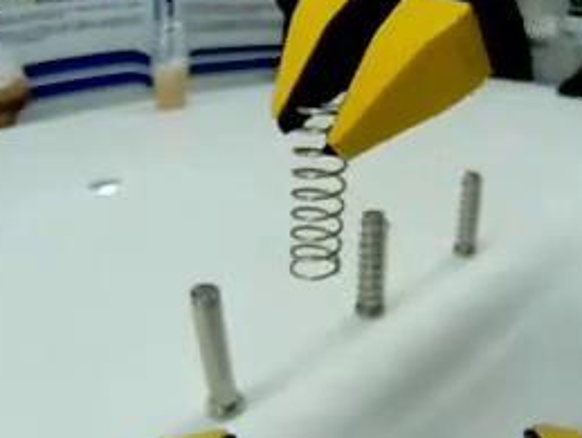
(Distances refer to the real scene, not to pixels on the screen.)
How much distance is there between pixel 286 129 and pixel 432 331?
15.5 cm

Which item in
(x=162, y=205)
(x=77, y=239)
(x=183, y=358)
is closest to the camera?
(x=183, y=358)

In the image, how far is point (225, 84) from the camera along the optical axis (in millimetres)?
2505

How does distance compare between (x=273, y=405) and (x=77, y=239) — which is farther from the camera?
(x=77, y=239)

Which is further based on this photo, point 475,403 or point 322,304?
point 322,304

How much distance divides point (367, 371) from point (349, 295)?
6.8 cm

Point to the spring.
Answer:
[317,219]

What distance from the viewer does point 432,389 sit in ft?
0.645

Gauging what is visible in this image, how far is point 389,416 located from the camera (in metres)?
0.183

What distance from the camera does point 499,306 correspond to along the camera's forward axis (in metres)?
0.254

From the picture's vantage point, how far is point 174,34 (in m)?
0.879

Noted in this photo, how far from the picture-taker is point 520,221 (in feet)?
1.199

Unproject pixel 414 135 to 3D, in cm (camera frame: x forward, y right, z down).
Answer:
(66.8, 17.7, -12.1)

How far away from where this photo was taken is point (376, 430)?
177 millimetres

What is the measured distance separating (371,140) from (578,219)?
13.39 inches

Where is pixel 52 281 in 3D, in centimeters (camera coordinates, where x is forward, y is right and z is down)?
(29.5, -16.4, 4.2)

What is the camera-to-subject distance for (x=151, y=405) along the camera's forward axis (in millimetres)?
194

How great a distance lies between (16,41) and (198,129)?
158.8 cm
